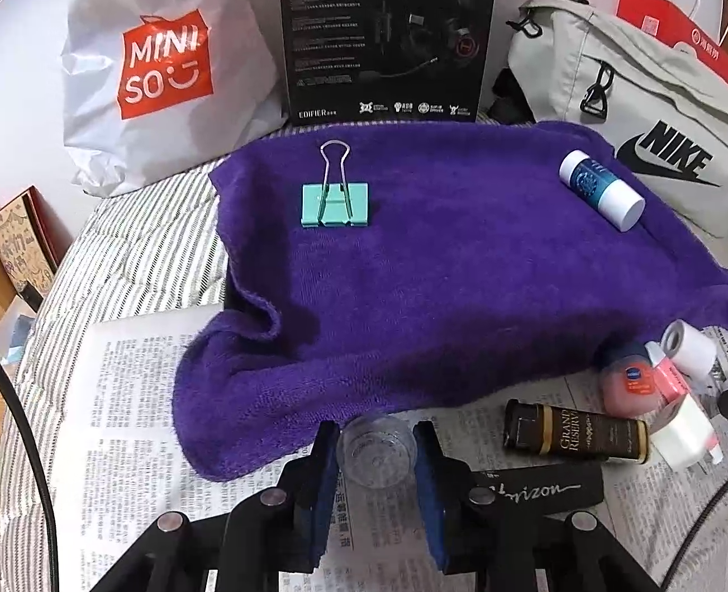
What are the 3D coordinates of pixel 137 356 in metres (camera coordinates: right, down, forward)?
(-0.125, 0.029, 0.157)

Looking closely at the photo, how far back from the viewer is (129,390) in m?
0.144

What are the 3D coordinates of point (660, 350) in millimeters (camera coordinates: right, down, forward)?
(171, 24, 141)

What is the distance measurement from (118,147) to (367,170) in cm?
23.8

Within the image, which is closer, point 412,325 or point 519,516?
point 519,516

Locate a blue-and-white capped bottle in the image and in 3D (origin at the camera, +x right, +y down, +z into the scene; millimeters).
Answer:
(602,191), at (186, -91, 217)

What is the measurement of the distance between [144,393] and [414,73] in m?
0.367

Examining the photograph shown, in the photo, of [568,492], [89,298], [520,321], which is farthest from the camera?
[89,298]

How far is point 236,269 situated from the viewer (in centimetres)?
14.8

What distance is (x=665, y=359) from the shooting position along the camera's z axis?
137mm

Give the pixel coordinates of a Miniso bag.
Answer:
(157,68)

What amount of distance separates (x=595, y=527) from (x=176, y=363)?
18.5cm

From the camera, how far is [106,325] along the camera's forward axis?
0.563 ft

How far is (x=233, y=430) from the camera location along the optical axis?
11.1 centimetres

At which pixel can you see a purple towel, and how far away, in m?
[437,292], 0.177 m

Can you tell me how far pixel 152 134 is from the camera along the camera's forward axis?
24.3 cm

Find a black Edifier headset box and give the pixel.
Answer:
(386, 40)

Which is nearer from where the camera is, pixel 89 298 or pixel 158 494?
pixel 158 494

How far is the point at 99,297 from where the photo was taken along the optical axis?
0.195m

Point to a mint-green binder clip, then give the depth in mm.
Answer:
(334, 202), 210 mm

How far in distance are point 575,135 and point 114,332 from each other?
0.415m

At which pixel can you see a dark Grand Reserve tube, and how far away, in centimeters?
(576, 431), 11.8 centimeters

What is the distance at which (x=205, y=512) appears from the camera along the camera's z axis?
0.356 feet
